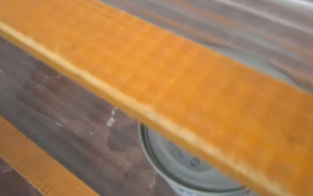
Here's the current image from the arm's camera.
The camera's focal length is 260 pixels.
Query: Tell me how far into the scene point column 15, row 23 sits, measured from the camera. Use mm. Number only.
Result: 86
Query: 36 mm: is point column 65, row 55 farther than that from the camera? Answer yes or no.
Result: yes
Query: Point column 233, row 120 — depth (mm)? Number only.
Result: 51
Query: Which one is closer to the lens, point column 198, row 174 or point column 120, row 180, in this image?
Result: point column 198, row 174
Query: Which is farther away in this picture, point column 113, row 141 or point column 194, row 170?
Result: point column 113, row 141
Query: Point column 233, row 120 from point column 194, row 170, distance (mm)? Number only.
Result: 64
